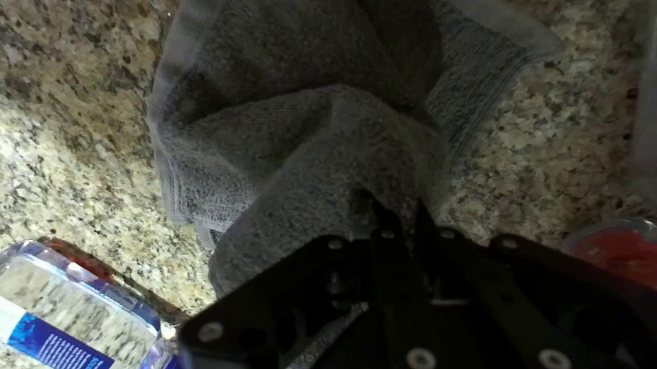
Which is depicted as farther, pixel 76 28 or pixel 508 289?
pixel 76 28

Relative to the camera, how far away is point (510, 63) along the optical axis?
8.81 inches

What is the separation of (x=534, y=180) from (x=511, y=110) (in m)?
0.06

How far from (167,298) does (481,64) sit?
32.0 centimetres

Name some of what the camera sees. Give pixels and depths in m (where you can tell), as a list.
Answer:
- grey towel (308, 164)
- granite worktop (56, 169): 0.297 m

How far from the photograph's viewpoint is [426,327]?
0.08 metres

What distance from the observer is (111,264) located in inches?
13.11

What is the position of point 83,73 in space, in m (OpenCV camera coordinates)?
(-0.172, -0.078, 0.262)

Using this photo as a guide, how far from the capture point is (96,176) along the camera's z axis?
296 millimetres

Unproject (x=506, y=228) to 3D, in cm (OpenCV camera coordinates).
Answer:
(13.1, 3.2, 28.1)

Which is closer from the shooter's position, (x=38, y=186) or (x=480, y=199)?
(x=480, y=199)

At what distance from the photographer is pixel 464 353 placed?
8.1 cm

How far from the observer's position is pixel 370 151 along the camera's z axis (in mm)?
151

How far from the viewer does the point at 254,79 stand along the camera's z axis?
8.39 inches

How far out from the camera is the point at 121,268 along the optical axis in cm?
33.4

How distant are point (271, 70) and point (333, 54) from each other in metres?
0.04

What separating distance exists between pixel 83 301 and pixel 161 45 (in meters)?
0.22

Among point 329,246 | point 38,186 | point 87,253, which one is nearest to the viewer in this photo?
point 329,246
